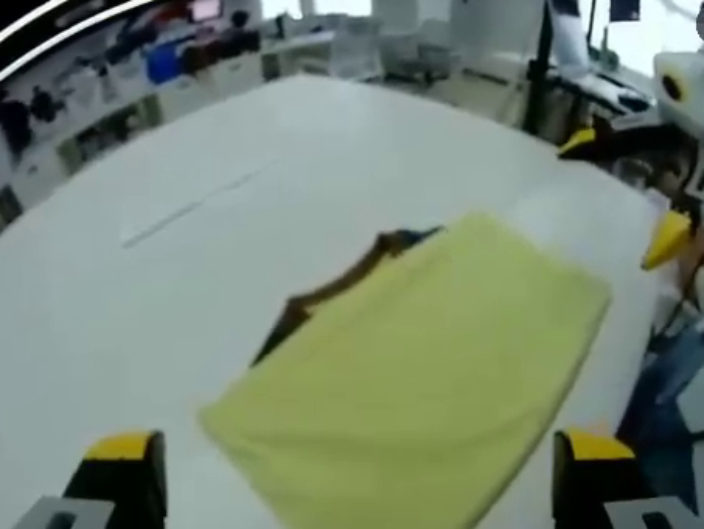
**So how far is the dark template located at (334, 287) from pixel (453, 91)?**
154.1 inches

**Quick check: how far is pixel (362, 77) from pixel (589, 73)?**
71.4 inches

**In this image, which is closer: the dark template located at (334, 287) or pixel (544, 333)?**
pixel (544, 333)

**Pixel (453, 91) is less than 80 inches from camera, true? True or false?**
false

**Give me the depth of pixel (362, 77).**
84.8 inches

